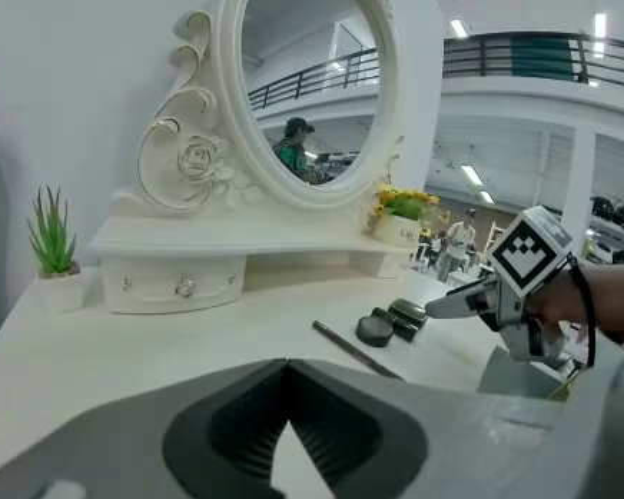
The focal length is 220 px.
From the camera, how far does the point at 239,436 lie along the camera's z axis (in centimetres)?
6.2

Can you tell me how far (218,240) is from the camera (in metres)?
0.239

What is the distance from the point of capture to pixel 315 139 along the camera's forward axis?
3987 millimetres

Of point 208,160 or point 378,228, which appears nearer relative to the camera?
point 208,160

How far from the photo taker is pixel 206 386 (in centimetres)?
7.0

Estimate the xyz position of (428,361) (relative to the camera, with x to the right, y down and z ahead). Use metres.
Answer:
(0.155, 0.144, 0.251)

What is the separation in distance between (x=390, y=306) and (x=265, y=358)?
0.689 ft

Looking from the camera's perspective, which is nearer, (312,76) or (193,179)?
(193,179)

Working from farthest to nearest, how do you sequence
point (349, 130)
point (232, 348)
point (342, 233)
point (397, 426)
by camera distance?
point (349, 130), point (342, 233), point (232, 348), point (397, 426)

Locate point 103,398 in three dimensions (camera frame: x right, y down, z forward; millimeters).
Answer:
(-148, 111, 95)

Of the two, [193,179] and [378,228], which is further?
[378,228]

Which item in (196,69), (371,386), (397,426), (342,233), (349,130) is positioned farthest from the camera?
(349,130)

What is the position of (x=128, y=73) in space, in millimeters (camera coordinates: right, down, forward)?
(-292, -297, 219)

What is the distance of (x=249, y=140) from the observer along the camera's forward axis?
0.317m

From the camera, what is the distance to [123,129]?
0.247 m

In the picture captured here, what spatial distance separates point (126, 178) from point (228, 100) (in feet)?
0.684

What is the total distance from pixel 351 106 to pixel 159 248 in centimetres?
397.2

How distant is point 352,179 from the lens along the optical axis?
0.532 m

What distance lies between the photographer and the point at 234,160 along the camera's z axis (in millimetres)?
324

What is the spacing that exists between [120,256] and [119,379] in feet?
0.387

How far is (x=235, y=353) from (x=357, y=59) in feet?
16.315

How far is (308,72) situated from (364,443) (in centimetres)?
535.3

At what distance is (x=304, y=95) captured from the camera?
3.933 m
